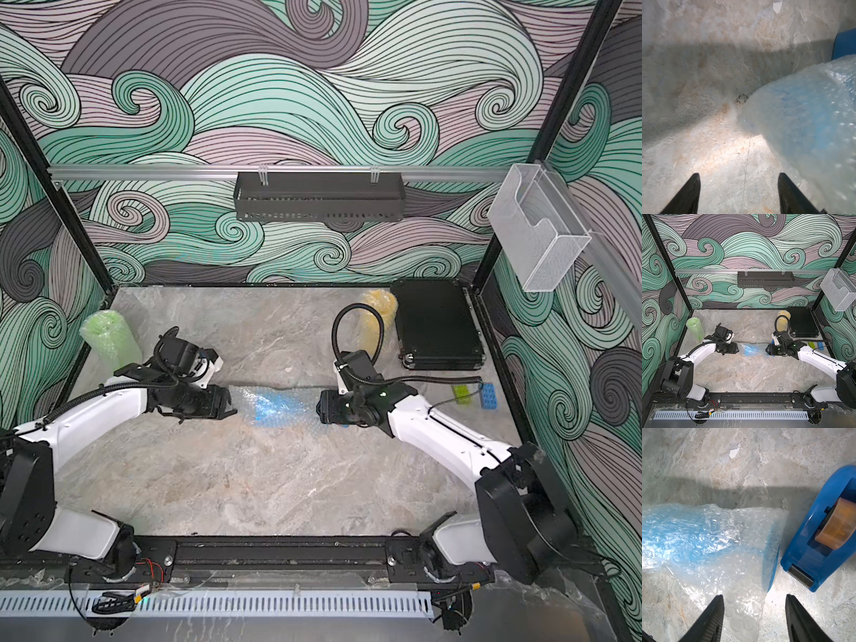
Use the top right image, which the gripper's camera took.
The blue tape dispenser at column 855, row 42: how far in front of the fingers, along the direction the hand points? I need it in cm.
17 cm
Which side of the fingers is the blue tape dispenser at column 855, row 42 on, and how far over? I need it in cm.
20 cm to the right
